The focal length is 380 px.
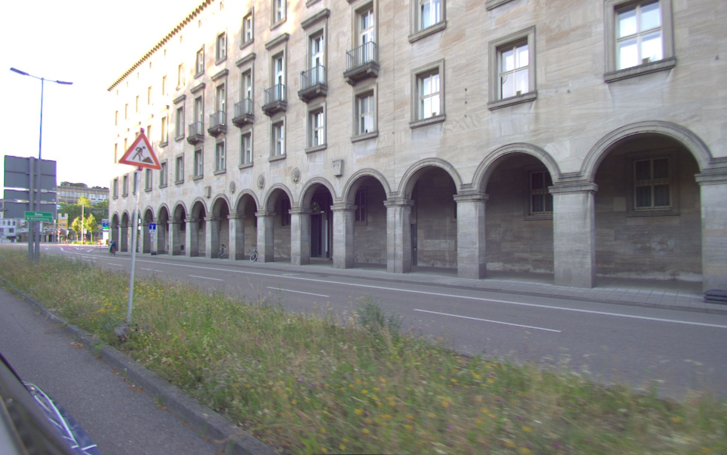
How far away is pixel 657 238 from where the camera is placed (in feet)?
45.1

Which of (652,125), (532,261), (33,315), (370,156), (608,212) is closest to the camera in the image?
(33,315)

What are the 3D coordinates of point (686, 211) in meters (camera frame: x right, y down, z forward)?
(11.51, -0.50, 13.24)

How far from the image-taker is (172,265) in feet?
80.7

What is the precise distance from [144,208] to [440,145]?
34.7m

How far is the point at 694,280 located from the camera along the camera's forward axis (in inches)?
514

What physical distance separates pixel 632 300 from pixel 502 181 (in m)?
8.52

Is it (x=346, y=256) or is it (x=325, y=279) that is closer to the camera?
(x=325, y=279)

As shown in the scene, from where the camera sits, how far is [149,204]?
3812cm

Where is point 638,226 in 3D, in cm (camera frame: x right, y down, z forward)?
(1051, 0, 1412)

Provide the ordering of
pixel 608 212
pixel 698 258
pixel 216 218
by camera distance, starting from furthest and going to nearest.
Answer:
pixel 216 218 → pixel 608 212 → pixel 698 258

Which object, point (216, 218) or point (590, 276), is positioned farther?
point (216, 218)

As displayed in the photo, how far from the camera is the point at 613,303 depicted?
10135 millimetres

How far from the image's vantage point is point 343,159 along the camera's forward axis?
64.8ft

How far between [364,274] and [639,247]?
10779mm

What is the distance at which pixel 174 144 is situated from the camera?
34427mm

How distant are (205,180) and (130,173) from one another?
18.2 metres

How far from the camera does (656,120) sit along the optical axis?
11.2m

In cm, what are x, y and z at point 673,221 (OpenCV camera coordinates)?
(1126, -17, 1347)

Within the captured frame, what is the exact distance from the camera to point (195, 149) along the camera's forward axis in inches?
1241

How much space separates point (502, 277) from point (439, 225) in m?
5.07

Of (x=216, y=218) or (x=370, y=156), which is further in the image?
(x=216, y=218)

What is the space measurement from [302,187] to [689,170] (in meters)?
17.2
